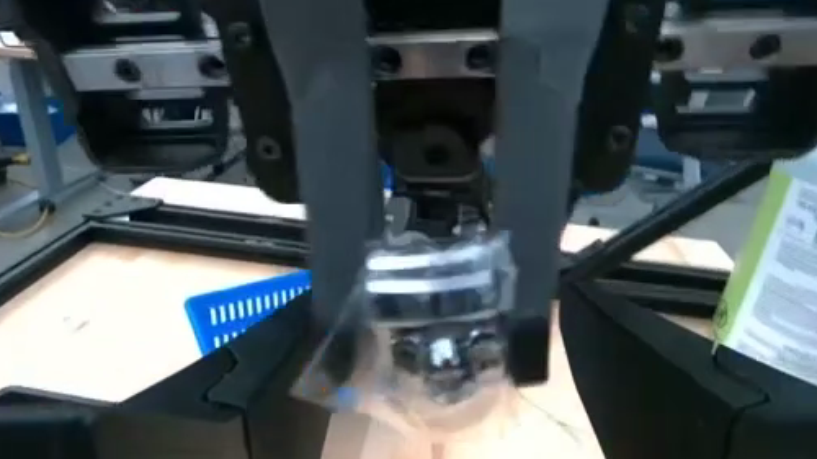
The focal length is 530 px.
How much approach distance remains between the fingertips and the blue bin seen at column 224, row 311? 25.7 cm
To point my fingers straight at the blue bin seen at column 224, row 311, up or down in my image? down
How far apart sideways are the gripper tips and the blue bin seen at column 224, row 311, and in what direction? left 15.1 cm
